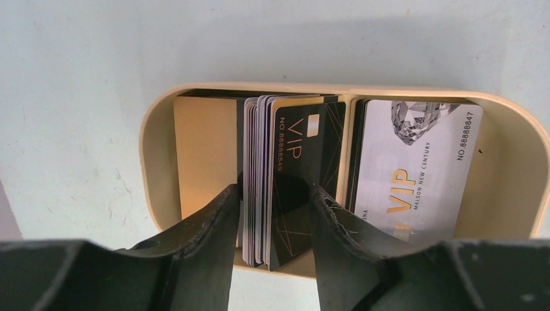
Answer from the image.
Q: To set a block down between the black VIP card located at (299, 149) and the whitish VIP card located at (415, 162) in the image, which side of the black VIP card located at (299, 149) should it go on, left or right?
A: right
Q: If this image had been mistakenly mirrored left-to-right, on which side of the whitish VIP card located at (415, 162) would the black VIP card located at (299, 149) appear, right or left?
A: right
